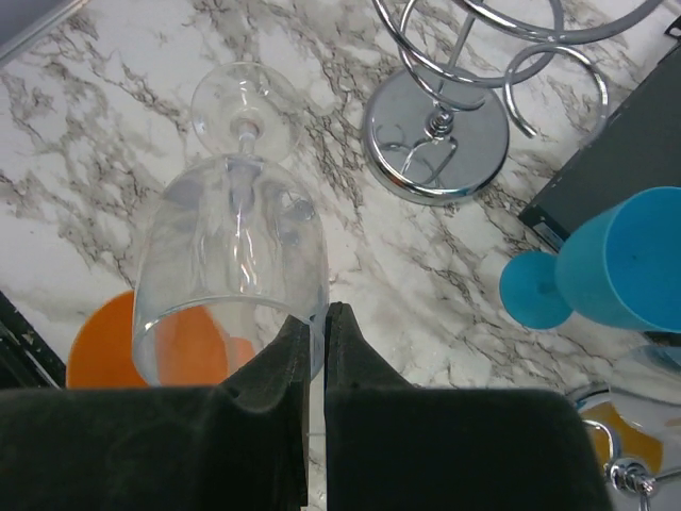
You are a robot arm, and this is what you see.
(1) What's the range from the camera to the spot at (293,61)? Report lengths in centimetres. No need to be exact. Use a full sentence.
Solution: From the viewpoint of this photo, the spot at (293,61) is 43 cm away.
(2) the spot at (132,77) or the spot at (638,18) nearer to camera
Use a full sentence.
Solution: Of the spot at (132,77) and the spot at (638,18), the shallower in depth is the spot at (638,18).
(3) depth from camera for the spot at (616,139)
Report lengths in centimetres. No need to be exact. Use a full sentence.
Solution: Seen from the camera, the spot at (616,139) lies at a depth of 38 cm.
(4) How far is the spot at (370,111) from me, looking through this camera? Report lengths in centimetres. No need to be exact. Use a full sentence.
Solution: Measured from the camera, the spot at (370,111) is 40 cm away.
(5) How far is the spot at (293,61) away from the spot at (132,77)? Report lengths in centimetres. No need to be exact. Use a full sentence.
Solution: Measured point to point, the spot at (293,61) and the spot at (132,77) are 16 cm apart.
